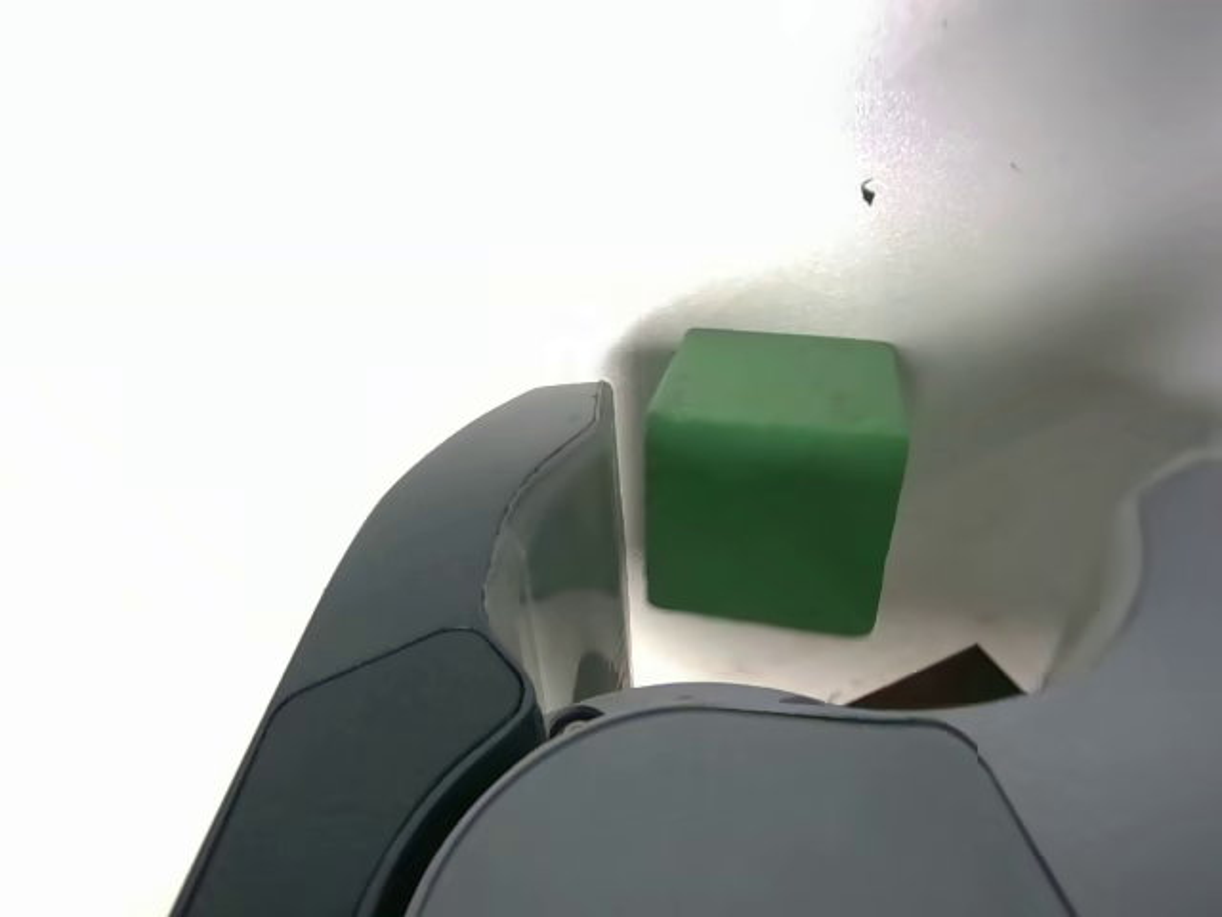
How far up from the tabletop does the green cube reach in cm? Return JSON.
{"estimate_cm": 4.5}
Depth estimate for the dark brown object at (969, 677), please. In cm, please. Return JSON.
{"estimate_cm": 17.4}
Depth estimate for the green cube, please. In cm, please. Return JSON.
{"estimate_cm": 11.2}
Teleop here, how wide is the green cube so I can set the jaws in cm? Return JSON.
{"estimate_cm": 3.8}
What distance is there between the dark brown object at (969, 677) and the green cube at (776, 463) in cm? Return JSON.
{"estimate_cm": 10.0}
